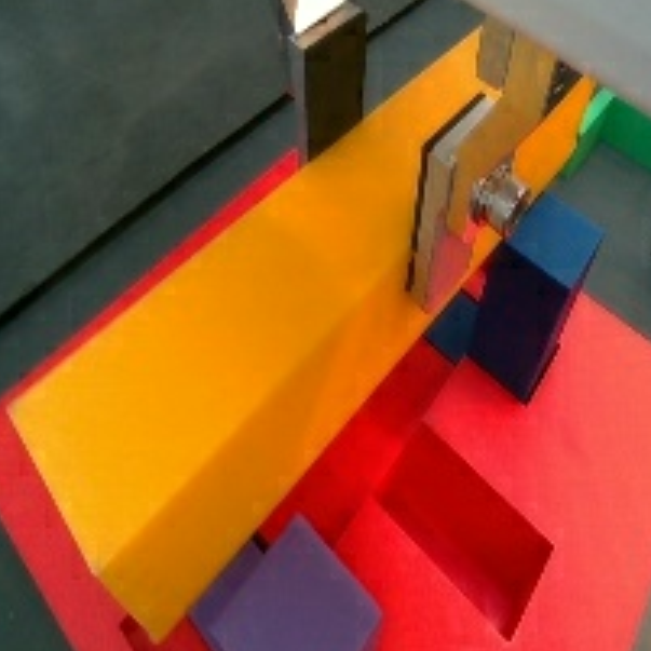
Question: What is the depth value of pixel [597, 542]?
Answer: Somewhere near 7.3 inches.

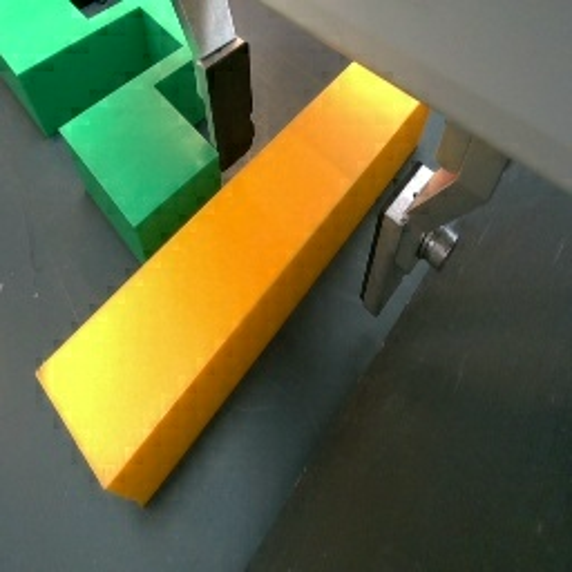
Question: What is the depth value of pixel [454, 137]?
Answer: Somewhere near 3.2 inches.

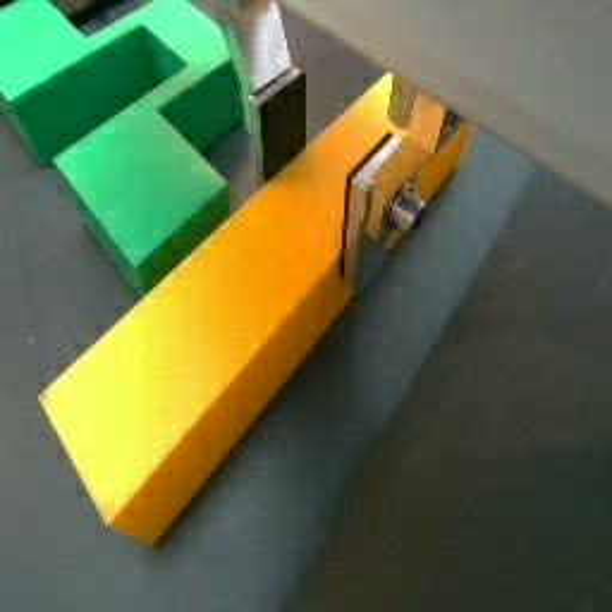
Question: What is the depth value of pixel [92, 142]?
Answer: Somewhere near 6.3 inches.

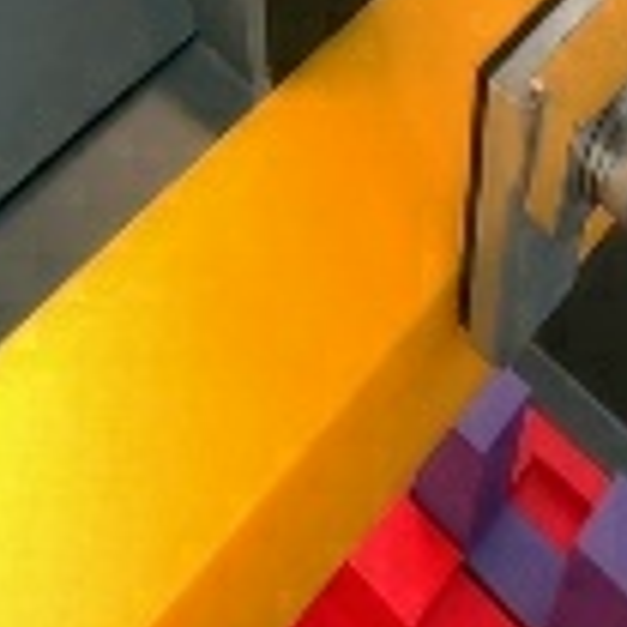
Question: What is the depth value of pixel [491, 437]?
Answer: Somewhere near 13.7 inches.

